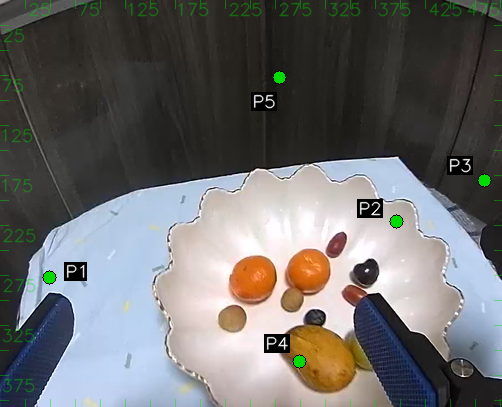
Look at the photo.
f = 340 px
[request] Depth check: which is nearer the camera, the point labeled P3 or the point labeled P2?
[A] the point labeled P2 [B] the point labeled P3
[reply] A
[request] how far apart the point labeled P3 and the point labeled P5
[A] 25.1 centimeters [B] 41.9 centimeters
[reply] B
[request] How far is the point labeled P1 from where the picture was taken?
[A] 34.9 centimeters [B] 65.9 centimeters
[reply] A
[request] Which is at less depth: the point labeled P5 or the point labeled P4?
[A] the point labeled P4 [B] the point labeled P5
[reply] A
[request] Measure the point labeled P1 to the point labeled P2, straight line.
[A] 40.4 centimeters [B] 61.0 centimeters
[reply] A
